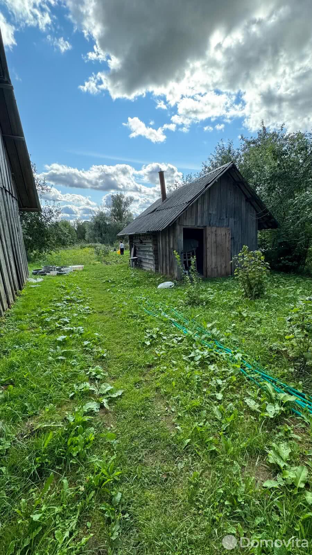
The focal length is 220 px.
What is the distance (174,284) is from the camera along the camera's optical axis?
9.12 m

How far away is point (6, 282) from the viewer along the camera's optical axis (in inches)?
235

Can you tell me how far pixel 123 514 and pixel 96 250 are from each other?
26724mm

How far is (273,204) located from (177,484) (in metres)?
13.4

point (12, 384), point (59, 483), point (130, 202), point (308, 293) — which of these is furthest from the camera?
point (130, 202)

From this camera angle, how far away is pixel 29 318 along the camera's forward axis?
5.40 metres

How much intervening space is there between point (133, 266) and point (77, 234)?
35.6 metres

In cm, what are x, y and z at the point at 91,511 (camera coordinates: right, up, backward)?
(-51, -184, -177)

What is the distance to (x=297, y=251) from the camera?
39.6 ft

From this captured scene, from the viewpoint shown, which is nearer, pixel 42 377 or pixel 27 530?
pixel 27 530

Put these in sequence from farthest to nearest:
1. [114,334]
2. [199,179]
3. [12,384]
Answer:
1. [199,179]
2. [114,334]
3. [12,384]

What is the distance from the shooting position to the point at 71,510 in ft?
5.77

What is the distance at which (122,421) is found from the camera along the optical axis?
2.64 metres

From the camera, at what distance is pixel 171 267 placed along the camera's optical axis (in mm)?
10523

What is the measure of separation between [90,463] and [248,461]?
148 cm

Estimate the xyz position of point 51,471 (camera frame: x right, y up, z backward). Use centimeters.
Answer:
(-94, -176, -203)

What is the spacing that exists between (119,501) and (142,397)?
1210 millimetres

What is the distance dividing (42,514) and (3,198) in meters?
7.44

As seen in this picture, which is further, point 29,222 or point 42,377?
point 29,222

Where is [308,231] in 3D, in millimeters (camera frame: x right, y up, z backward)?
(7582, 2286, -11164)

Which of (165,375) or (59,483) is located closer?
(59,483)

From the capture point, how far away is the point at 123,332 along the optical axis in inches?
197

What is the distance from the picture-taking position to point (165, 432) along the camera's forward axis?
2.46 metres
